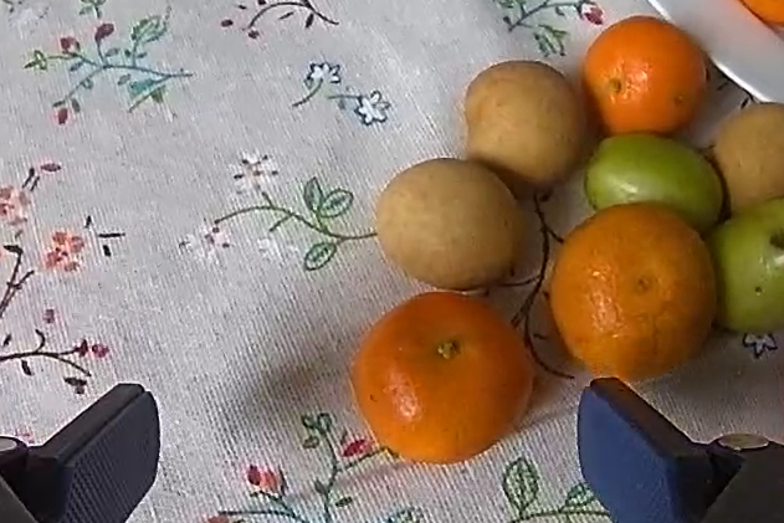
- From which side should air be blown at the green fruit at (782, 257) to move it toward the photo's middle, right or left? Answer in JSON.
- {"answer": "right"}
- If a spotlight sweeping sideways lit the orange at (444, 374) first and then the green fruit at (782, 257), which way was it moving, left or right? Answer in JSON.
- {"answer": "right"}
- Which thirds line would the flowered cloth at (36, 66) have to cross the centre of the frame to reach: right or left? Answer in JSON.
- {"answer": "right"}
